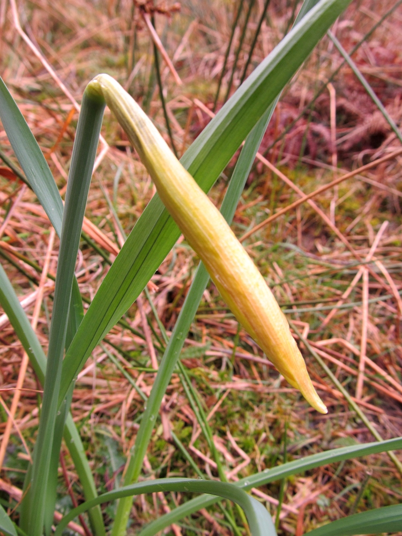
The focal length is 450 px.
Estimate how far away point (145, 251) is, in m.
0.098
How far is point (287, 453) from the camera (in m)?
0.192
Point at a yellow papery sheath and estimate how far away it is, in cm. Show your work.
Location: (210, 240)
Endpoints: (101, 74), (326, 412)
Apparent span = √((326 − 101)² + (412 − 74)²) = 406 px
True span ≈ 7.2 cm
Depth = focal length × true span / apparent span = 450 × 7.2 / 406 = 8.0 cm
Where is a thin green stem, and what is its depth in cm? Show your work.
Location: (162, 93)
Endpoints: (151, 17), (177, 157)
Apparent span = √((177 − 151)² + (157 − 17)²) = 142 px
True span ≈ 6.8 cm
Depth = focal length × true span / apparent span = 450 × 6.8 / 142 = 21.5 cm
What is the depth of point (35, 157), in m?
0.105
